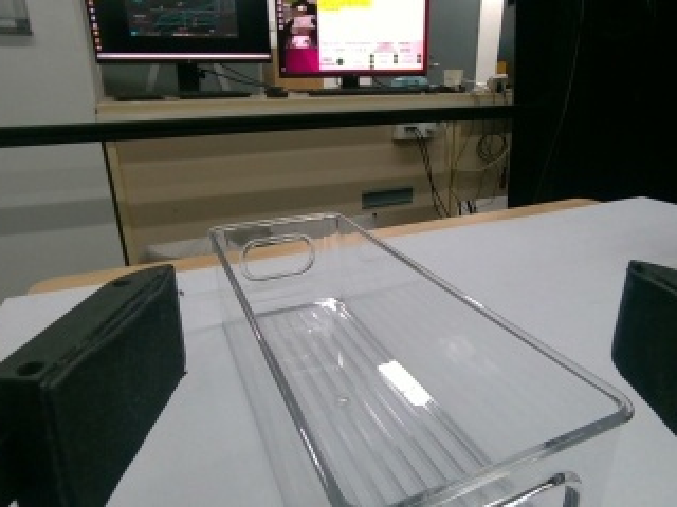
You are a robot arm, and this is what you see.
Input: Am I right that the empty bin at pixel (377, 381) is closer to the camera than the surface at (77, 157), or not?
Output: Yep.
